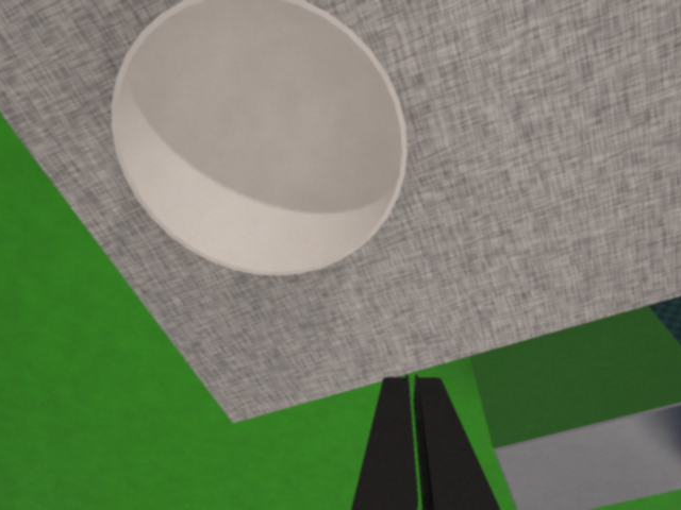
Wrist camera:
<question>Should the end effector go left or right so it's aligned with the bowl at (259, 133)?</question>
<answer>For the bowl, it's left.</answer>
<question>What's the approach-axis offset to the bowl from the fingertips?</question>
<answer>231 mm along the approach axis.</answer>
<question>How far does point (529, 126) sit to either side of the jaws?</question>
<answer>Something like 94 mm to the right.</answer>
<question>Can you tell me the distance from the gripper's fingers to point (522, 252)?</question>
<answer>Point (522, 252) is 274 mm away.</answer>
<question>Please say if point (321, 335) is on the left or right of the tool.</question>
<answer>Left, no doubt.</answer>
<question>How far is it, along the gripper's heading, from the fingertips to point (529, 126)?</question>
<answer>Looks like 236 mm.</answer>
